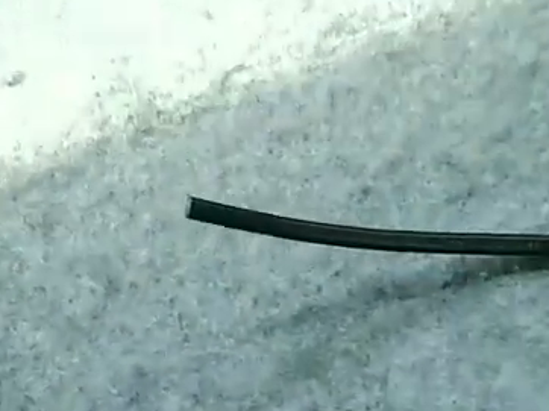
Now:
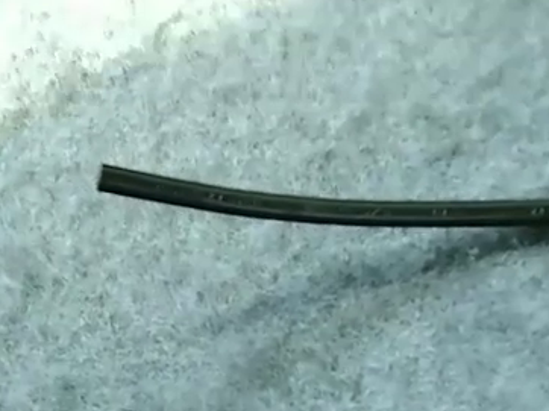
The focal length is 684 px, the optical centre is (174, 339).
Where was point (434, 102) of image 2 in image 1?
[454, 151]
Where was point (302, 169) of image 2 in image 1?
[343, 201]
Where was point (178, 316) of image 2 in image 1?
[236, 317]
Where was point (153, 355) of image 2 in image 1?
[215, 349]
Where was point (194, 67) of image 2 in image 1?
[254, 111]
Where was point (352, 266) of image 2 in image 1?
[384, 282]
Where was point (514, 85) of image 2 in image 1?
[520, 142]
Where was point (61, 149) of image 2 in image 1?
[137, 174]
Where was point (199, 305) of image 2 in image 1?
[254, 309]
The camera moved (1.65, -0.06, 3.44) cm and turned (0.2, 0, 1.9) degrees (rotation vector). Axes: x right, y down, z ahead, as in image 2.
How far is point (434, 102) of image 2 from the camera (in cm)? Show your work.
Same point in image 1: (454, 151)
Lens distortion: small
With the camera's turn undone = (454, 151) rotated by (-0.2, 0, -1.9) degrees = (447, 144)
Shift in y = 144 - 102 = 42 px
Pixels from centre = 144 - 339 = -195 px
Depth = (focal length × move down - pixels from centre × move ahead) / shift = (684 × (-0.06) - (-195) × 3.44) / 42 = (-41.04 - (-670.8)) / 42 = 629.76 / 42 = 15.0 cm
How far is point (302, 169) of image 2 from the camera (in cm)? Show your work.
Same point in image 1: (343, 201)
Lens distortion: small
With the camera's turn undone = (343, 201) rotated by (-0.2, 0, -1.9) degrees = (338, 198)
Shift in x = 338 - 302 = 36 px
Pixels from centre = 338 - 174 = 164 px
Depth = (focal length × move right - pixels from centre × move ahead) / shift = (684 × 1.65 - 164 × 3.44) / 36 = (1128.6 - 564.16) / 36 = 564.44 / 36 = 15.7 cm
